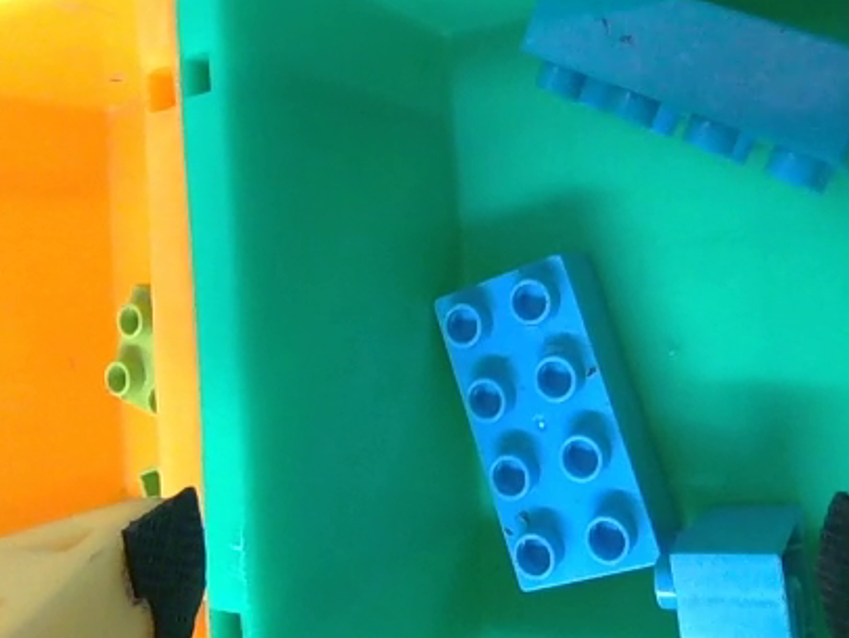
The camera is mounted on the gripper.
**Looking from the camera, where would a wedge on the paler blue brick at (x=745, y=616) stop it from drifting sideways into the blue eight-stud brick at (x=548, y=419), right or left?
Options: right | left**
left

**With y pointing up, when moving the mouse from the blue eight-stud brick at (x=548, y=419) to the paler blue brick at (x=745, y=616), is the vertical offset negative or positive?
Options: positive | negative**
negative

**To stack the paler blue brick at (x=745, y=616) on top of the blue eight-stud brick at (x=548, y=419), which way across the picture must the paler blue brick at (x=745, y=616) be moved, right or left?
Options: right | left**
left

